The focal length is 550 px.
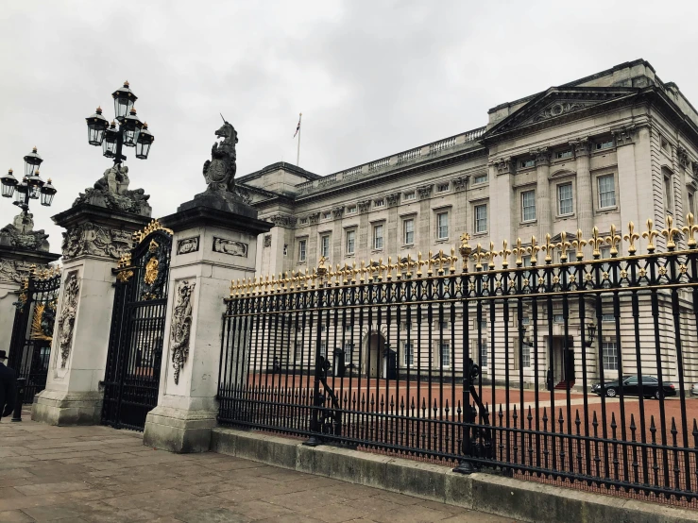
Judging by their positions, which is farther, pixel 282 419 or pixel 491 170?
pixel 491 170

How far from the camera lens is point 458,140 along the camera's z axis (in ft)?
144

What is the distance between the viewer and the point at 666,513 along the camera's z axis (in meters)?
4.42

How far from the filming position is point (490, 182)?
39375mm

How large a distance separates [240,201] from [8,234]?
32.1 ft

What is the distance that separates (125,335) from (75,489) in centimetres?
565

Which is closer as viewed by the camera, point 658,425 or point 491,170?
point 658,425

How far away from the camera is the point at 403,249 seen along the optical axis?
4712 cm

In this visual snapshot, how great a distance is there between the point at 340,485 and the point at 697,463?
3707 millimetres

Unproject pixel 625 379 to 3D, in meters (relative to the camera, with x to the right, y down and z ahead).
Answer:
(10.76, 4.61, 21.55)

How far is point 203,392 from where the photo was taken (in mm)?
8742

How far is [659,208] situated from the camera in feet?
103

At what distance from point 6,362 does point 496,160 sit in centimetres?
3282

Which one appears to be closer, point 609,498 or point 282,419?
point 609,498

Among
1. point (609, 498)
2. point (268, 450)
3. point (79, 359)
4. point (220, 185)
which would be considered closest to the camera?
point (609, 498)

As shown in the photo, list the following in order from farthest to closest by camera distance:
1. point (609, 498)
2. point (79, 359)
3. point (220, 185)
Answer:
point (79, 359) → point (220, 185) → point (609, 498)

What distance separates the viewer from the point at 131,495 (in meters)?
5.80

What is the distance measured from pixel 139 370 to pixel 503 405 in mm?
10023

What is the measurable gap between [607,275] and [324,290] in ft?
12.3

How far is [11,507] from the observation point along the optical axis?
515 cm

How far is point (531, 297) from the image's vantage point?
5855 mm

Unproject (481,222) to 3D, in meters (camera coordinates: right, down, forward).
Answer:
(10.08, -2.99, 42.25)

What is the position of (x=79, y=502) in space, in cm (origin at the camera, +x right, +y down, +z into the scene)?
(-265, 237, 545)
